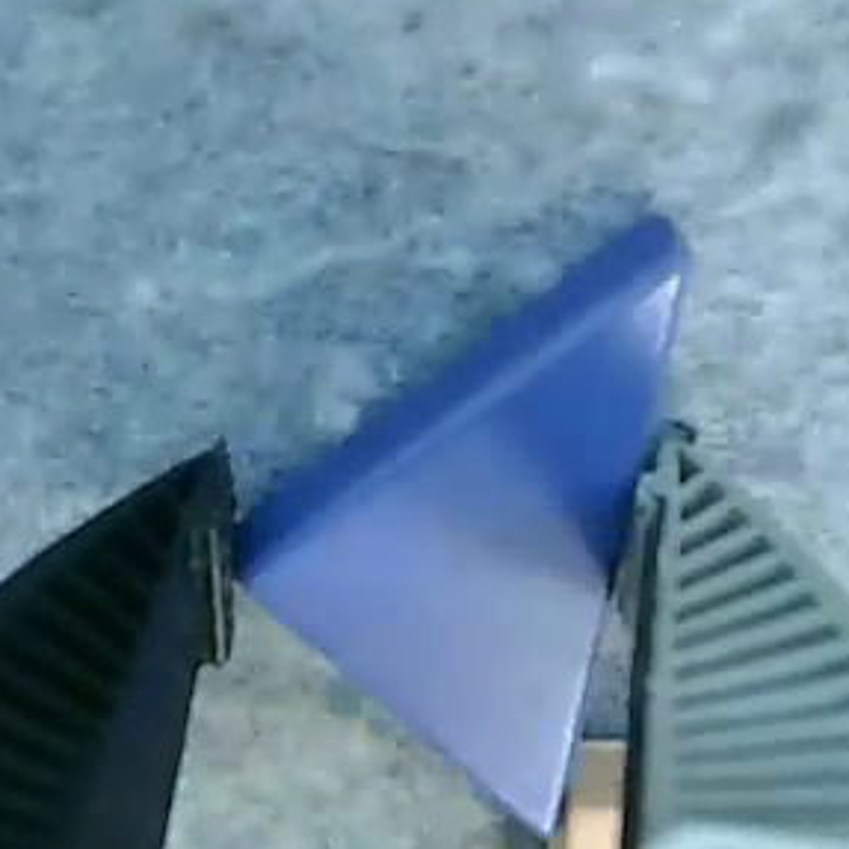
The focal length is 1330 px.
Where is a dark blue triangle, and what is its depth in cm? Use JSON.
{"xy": [465, 548], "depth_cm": 11.6}
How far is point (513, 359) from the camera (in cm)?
10.9
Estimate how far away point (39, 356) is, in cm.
11.7
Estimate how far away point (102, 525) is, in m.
0.111
